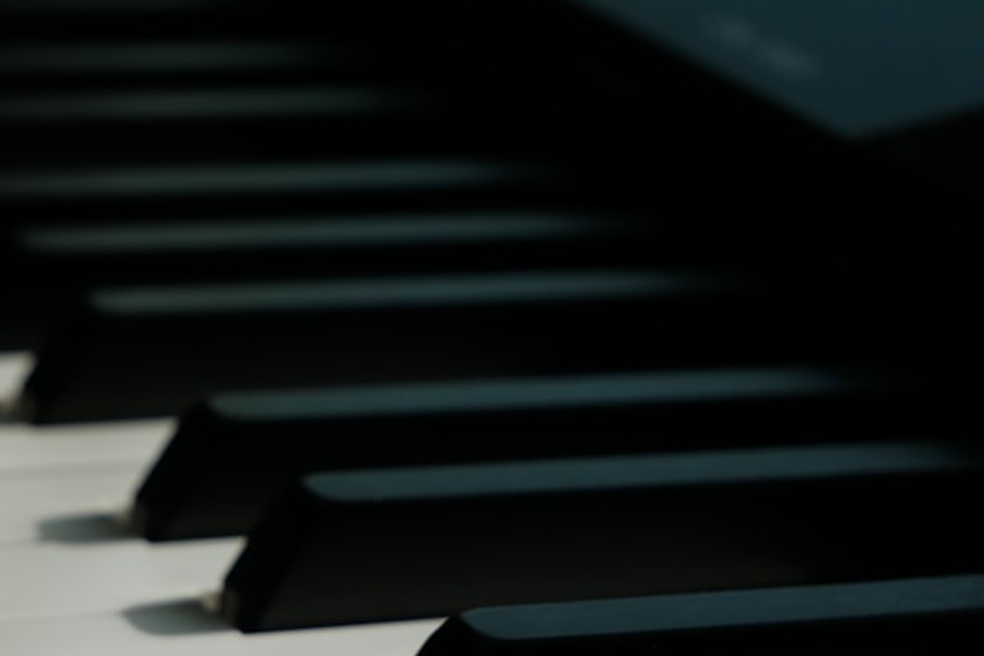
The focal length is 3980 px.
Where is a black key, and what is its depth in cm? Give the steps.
Position in the image: (502, 426)
Endpoints: (145, 478), (957, 387)
Size in the image = √((957 − 145)² + (478 − 387)²) = 817 px
Actual size ≈ 8.0 cm
Distance = focal length × actual size ÷ size in the image = 3980 × 8.0 ÷ 817 = 39.0 cm
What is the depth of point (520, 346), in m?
0.429
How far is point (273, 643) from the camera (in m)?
0.354
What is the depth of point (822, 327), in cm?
43.7
